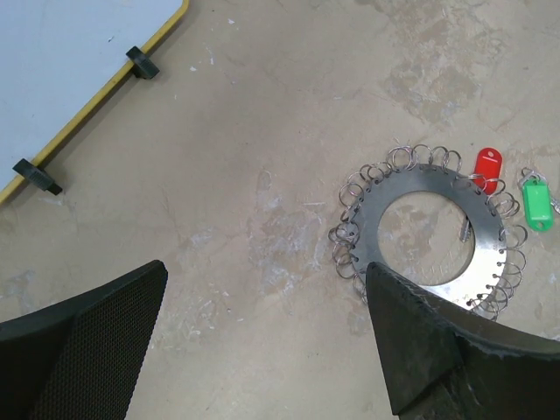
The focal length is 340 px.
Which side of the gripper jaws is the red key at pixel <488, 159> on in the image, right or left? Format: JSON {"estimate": "right"}
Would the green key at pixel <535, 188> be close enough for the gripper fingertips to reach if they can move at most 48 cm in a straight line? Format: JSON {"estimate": true}
